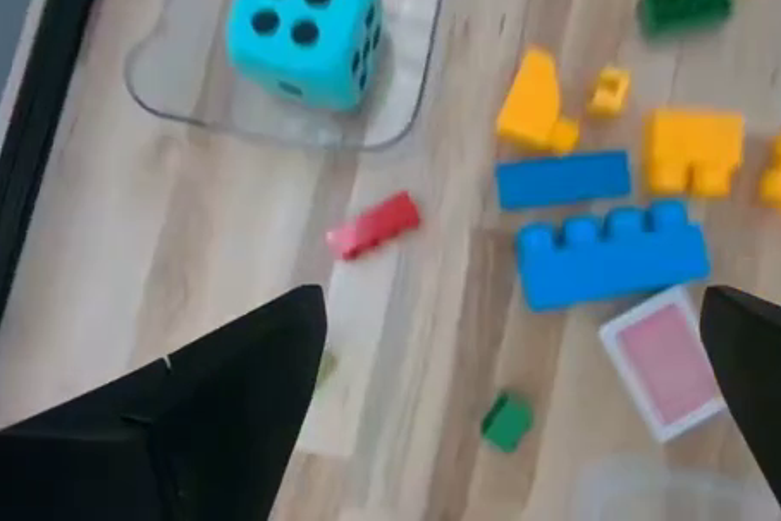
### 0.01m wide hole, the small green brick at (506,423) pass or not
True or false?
false

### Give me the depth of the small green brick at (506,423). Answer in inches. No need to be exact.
Approximately 15in.

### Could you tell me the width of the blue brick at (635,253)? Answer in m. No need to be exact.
0.06m, roughly.

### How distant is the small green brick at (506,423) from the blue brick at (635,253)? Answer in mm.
About 146mm, straight-line.

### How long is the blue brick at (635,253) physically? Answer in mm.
About 132mm.

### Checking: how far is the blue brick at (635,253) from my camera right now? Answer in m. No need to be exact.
Roughly 0.39m from the viewpoint.

